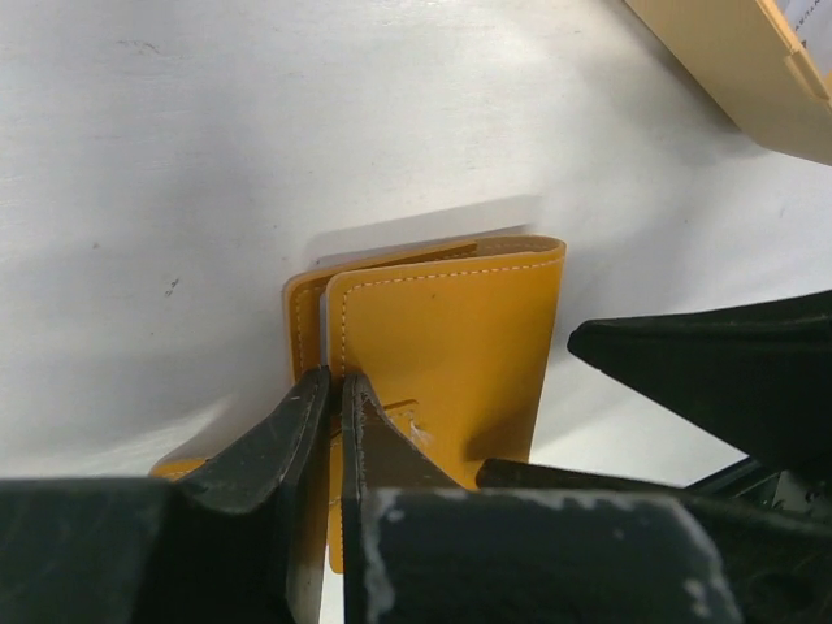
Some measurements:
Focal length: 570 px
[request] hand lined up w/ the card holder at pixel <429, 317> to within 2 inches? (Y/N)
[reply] Y
